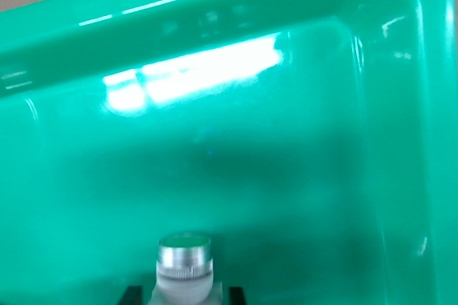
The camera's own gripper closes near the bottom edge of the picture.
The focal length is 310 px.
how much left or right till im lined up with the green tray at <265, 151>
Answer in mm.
40 millimetres to the right.

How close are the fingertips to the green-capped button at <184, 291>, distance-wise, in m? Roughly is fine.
Roughly 0.03 metres.

